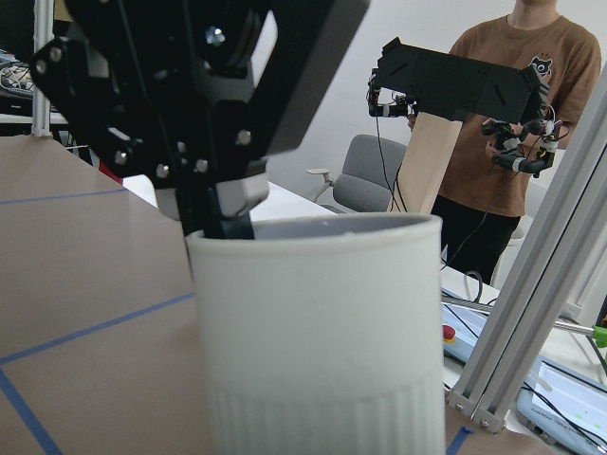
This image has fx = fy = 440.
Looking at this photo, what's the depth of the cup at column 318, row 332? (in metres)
0.139 m
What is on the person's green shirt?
The shirt is brown, with a dark cartoon-like print.
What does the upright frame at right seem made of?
Metal, likely aluminium
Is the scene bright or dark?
Brightly lit
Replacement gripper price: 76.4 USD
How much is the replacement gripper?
The replacement gripper costs 76.4 USD.
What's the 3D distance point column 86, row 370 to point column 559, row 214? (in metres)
0.527 m
